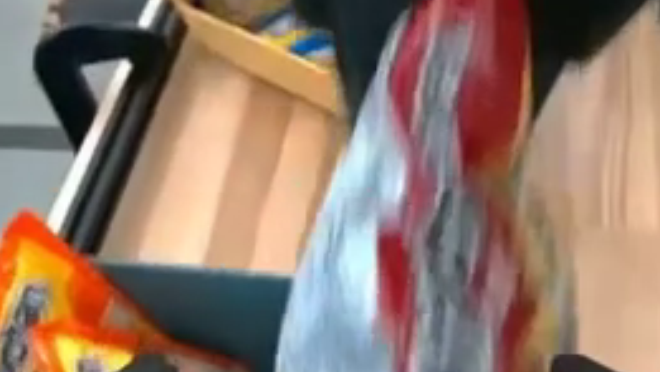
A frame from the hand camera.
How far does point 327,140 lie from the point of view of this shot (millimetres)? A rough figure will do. Approx. 529 millimeters
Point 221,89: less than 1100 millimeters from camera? Yes
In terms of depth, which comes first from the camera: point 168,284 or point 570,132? Point 168,284
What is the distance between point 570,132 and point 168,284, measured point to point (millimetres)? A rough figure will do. Approx. 262 millimeters
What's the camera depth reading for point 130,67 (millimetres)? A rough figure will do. Approx. 578 millimeters
